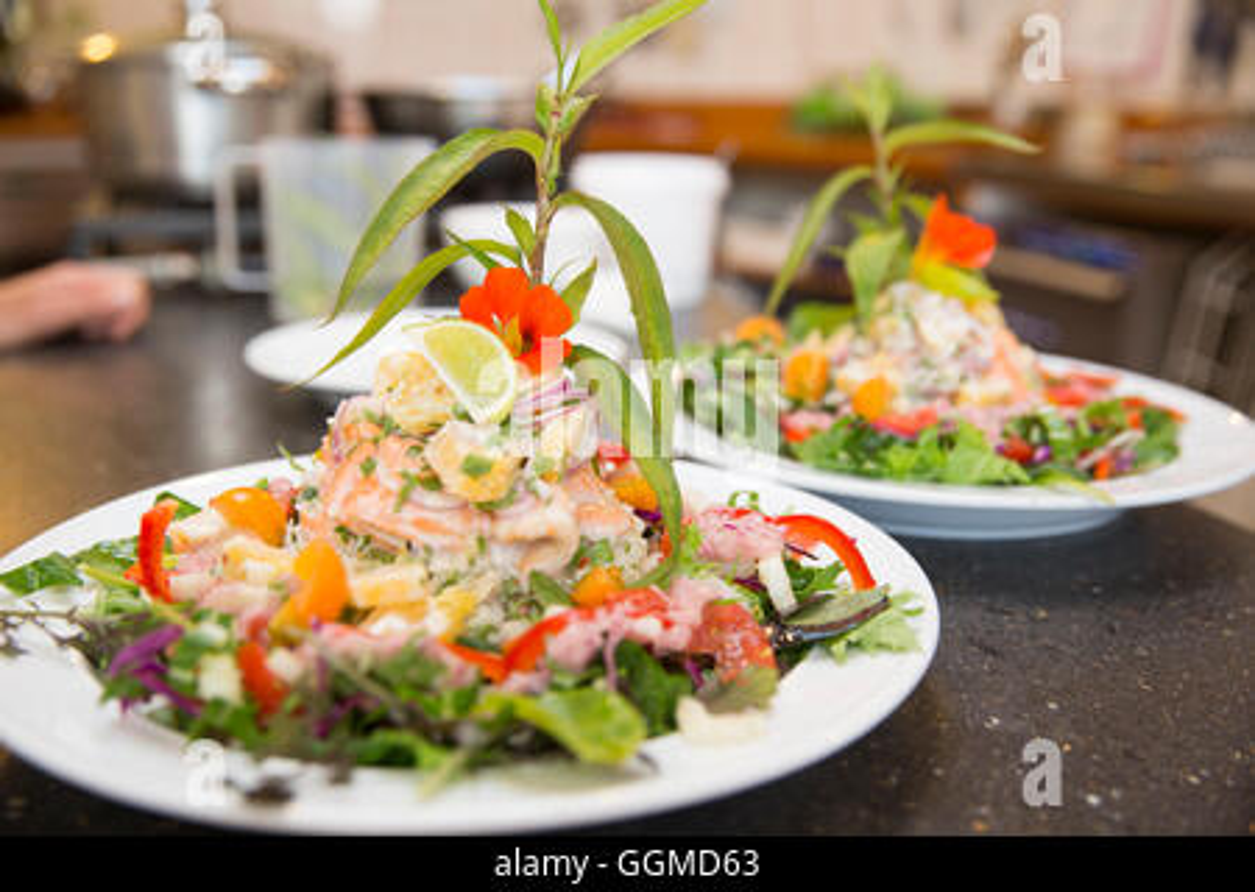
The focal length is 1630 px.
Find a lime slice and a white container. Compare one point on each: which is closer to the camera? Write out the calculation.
Lime slice: pixel (469, 366), depth ≈ 61.4 cm
White container: pixel (316, 216), depth ≈ 112.9 cm
Comparison: 61.4 < 112.9
Answer: lime slice
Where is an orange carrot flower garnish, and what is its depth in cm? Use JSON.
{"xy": [520, 316], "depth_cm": 62.7}
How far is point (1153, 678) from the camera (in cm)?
65.5
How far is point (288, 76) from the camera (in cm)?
129.4
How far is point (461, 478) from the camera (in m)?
0.605
